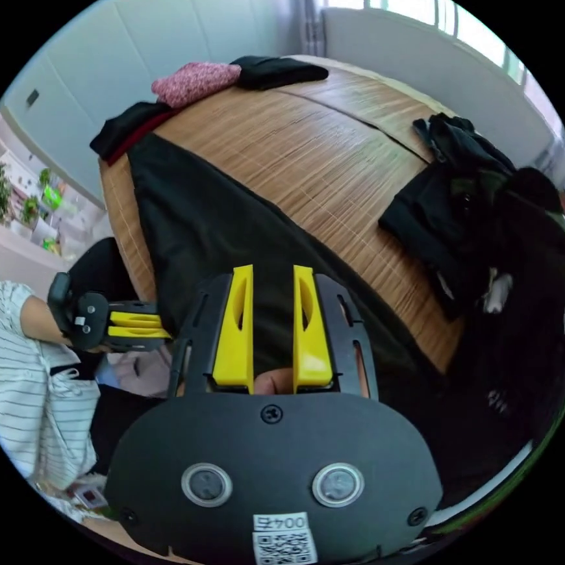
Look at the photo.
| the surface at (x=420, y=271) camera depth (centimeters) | 35.7 |
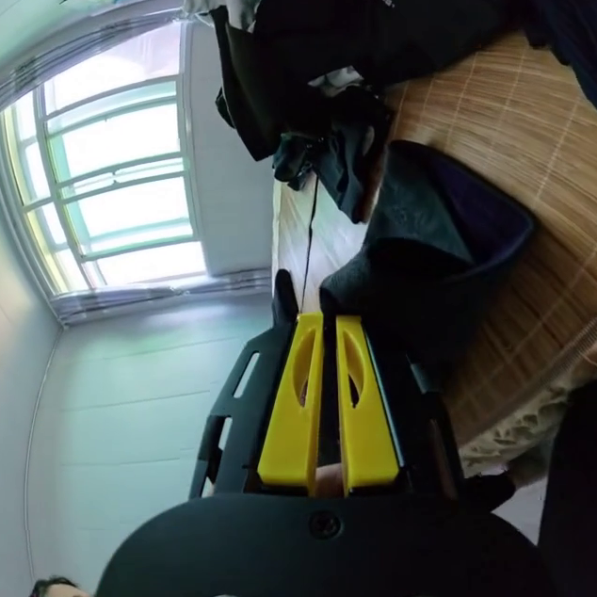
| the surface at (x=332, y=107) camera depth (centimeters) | 53.8 |
